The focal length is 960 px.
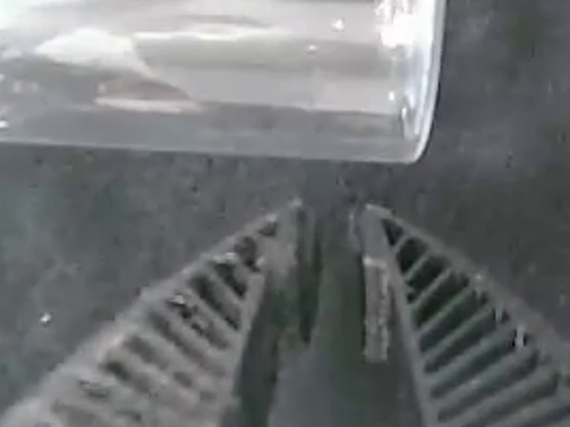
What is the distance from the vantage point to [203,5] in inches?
4.92

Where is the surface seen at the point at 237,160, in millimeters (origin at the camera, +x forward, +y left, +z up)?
(139, 7, 8)

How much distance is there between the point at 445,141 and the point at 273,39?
31 mm

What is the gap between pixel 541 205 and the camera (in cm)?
13.9

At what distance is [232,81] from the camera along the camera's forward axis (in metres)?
0.13

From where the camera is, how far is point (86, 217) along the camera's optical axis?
0.14 meters

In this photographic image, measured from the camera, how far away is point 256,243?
122 mm

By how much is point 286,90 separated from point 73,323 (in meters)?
0.05

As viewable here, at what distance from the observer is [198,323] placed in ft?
0.36

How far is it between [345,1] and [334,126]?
0.02 metres

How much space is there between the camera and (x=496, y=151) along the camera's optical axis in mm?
139

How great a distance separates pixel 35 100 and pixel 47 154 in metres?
0.01

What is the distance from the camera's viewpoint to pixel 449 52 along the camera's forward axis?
0.454ft

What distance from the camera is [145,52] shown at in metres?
0.13

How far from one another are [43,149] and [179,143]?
0.066 feet

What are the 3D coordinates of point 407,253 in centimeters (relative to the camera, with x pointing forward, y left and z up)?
(12.3, -1.6, -0.5)

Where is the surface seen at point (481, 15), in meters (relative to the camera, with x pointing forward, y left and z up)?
(0.138, -0.029, 0.029)
